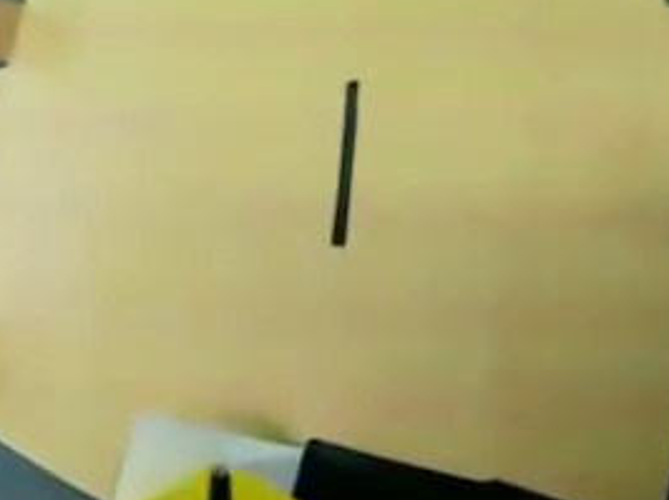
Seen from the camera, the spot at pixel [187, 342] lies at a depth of 14cm.
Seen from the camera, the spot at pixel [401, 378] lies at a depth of 12cm.
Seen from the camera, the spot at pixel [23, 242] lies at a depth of 19cm.
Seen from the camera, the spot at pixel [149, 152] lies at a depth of 16cm.
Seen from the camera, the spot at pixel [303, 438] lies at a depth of 12cm.
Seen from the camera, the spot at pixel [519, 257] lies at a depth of 11cm.
